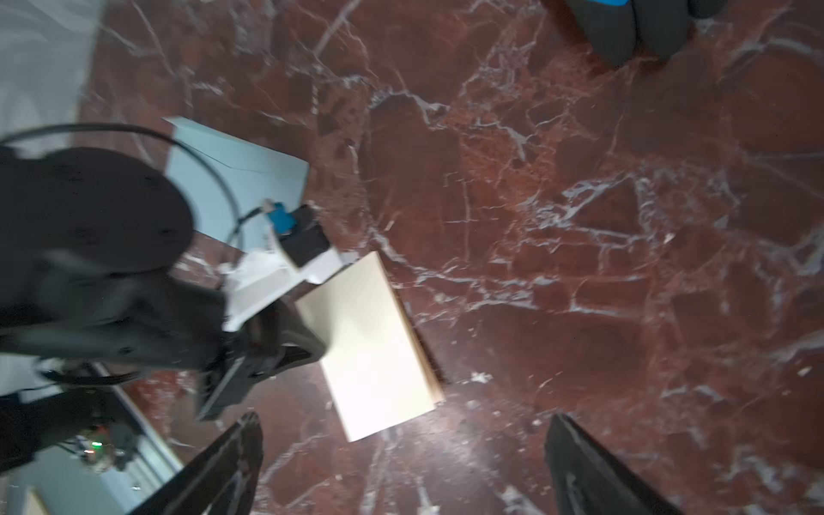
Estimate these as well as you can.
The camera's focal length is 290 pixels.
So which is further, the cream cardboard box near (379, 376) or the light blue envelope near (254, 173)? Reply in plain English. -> Of the cream cardboard box near (379, 376) and the light blue envelope near (254, 173), the one sitting further away is the light blue envelope.
